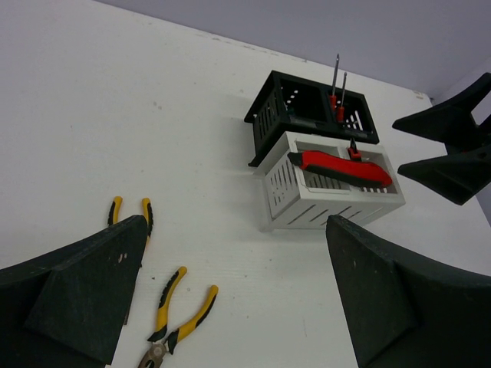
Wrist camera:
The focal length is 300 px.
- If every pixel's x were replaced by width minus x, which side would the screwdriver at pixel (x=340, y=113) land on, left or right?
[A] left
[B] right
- A
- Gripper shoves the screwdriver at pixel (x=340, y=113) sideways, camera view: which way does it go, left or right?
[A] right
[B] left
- A
